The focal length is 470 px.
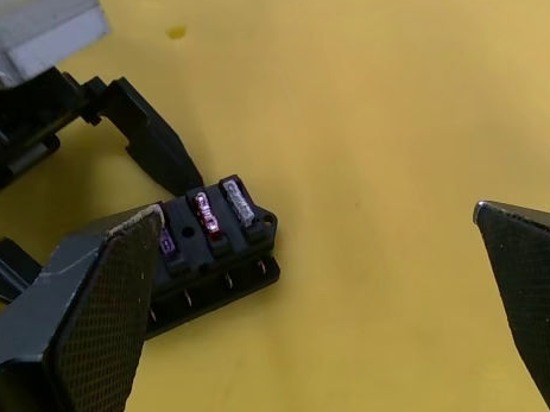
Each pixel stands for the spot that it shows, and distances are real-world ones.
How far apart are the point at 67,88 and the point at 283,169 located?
102 mm

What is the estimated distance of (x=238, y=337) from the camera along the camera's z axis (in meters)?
0.189

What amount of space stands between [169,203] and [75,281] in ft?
0.432

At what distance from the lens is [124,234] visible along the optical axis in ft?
0.263

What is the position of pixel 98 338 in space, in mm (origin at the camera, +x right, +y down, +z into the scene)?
(-26, 20, 70)

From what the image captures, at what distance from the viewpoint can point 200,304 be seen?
0.188m

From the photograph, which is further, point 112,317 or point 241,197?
point 241,197

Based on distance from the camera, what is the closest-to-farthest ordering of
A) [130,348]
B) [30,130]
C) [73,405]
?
1. [73,405]
2. [130,348]
3. [30,130]

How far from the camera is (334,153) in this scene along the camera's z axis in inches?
9.26

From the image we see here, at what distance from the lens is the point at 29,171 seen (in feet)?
0.717

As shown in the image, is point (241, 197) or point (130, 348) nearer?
point (130, 348)

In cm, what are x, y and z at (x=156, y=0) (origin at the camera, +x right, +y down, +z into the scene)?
(-7.2, -12.4, 27.5)

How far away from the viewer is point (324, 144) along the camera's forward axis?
0.237 metres

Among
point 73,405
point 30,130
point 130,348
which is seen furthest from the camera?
point 30,130

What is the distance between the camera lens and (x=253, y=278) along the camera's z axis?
0.196 m

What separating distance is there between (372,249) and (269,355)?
65 mm

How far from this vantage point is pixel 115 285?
0.076 m

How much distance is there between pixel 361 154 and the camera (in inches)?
9.31

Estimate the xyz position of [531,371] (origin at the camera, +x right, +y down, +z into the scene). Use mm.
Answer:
(47, 30, 85)

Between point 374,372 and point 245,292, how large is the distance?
0.197 feet

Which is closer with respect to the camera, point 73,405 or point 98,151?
point 73,405
